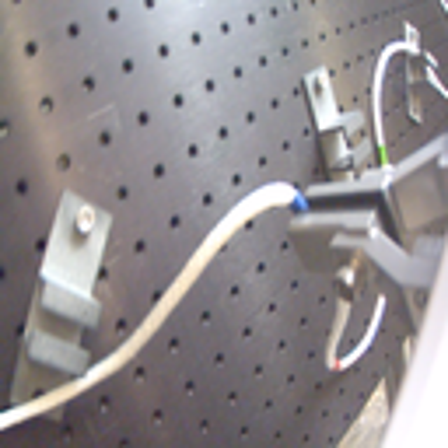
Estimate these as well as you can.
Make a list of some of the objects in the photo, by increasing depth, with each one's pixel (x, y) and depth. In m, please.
- silver metal bracket: [50, 351], 0.146 m
- silver metal bracket: [341, 159], 0.280 m
- white wire: [355, 355], 0.300 m
- white wire: [390, 50], 0.336 m

